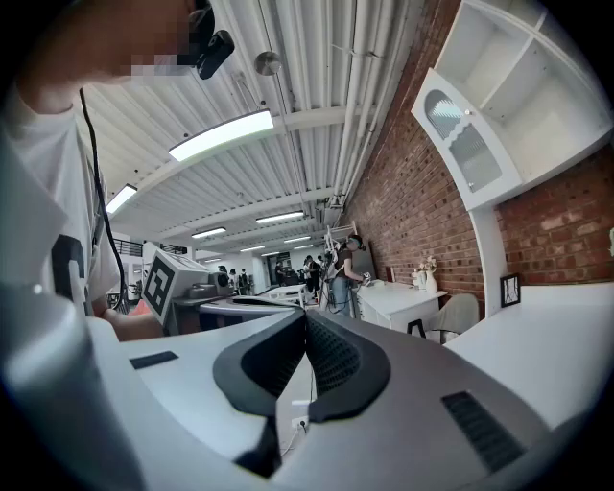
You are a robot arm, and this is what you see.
By my estimate, the spot at pixel [298, 289] is 2.99 m from the camera.
The segment joining the spot at pixel [298, 289] and the spot at pixel [386, 268] has a length of 1.78 m.
The distance from the spot at pixel [197, 221] to the spot at pixel [253, 151] is 2.84 m.
The camera sees the spot at pixel [305, 124] at a depth of 1.37 m.
The actual distance between the spot at pixel [305, 124] and the spot at pixel [425, 237] is close to 1.72 m.
Of the spot at pixel [425, 237] and the spot at pixel [386, 268], the one farther from the camera is the spot at pixel [386, 268].
